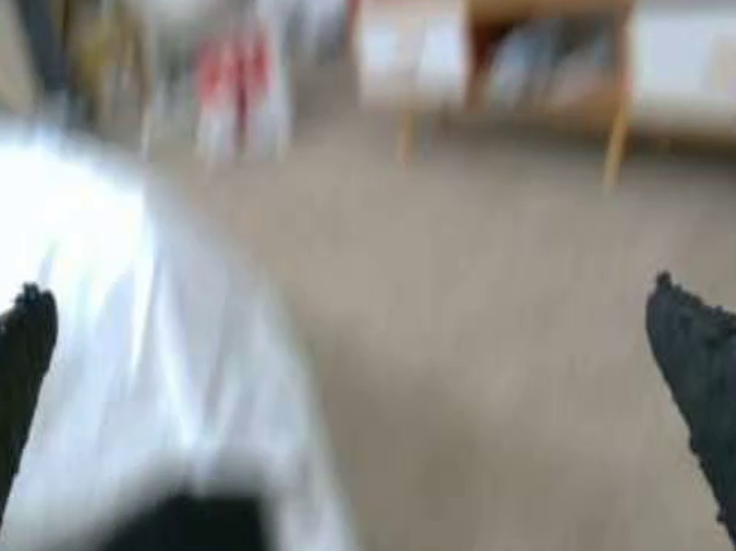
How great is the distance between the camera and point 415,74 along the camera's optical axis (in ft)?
7.200

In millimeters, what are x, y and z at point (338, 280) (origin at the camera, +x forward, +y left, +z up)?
(1775, 75, -10)

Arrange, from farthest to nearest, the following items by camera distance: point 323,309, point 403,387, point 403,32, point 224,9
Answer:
1. point 224,9
2. point 403,32
3. point 323,309
4. point 403,387

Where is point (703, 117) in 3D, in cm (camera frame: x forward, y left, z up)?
(161.1, -69.8, 24.7)

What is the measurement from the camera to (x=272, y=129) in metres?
2.872

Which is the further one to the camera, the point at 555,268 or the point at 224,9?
the point at 224,9

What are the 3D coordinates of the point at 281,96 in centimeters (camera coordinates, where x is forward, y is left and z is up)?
(282.0, 33.8, 51.7)

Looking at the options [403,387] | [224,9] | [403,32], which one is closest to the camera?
[403,387]

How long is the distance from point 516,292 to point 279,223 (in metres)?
0.866

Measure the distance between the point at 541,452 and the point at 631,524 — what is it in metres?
0.174

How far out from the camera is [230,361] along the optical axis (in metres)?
0.662

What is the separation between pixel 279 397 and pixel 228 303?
0.087m

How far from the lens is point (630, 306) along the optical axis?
1.405 metres

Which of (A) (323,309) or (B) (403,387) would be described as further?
(A) (323,309)

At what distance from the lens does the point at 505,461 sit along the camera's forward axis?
1137 millimetres

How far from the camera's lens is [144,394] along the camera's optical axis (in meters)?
0.566

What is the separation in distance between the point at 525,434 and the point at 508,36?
3.690 feet

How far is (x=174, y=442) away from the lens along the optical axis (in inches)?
22.39

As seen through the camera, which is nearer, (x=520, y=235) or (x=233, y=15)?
(x=520, y=235)

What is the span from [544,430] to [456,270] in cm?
54.4

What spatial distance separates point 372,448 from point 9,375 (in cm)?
114.7

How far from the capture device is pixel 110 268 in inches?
22.35

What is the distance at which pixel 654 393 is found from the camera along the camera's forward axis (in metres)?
1.191
